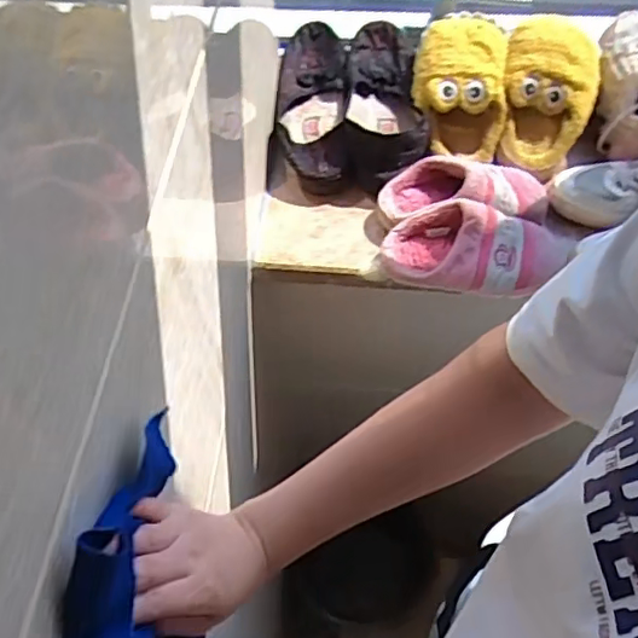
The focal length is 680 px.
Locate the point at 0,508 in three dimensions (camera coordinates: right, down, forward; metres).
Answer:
(-0.128, 0.076, 0.275)

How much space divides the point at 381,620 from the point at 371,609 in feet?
0.081

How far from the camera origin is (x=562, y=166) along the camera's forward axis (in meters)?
0.775

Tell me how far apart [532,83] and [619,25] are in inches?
4.66

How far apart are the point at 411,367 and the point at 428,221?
0.351 m

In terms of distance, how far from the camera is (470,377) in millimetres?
458

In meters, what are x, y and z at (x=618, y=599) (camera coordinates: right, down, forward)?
(0.113, 0.106, 0.259)

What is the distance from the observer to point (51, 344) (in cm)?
30.8

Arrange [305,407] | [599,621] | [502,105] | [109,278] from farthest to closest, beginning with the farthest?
[305,407]
[502,105]
[109,278]
[599,621]

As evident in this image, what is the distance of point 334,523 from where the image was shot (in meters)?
0.482

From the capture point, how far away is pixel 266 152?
79.1 cm

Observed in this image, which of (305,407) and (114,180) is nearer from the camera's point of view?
(114,180)

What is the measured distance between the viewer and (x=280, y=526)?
1.579ft

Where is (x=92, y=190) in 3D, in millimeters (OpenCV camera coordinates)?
(-256, -145, 772)

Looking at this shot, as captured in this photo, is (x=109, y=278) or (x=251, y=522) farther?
(x=251, y=522)

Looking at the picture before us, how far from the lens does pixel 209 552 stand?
1.417 ft

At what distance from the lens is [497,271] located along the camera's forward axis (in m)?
0.690

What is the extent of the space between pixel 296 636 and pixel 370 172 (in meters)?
0.876

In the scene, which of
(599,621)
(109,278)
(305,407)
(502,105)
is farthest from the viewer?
(305,407)

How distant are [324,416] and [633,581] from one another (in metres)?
0.796

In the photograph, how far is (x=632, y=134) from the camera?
738mm

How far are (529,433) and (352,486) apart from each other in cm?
12.7
